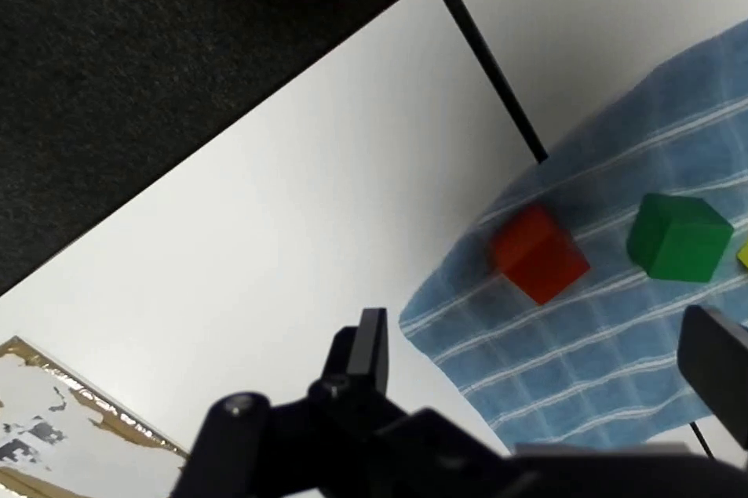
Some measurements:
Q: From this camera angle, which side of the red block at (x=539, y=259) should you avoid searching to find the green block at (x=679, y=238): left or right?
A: Left.
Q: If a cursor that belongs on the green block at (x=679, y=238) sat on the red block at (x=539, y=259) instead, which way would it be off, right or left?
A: Left.
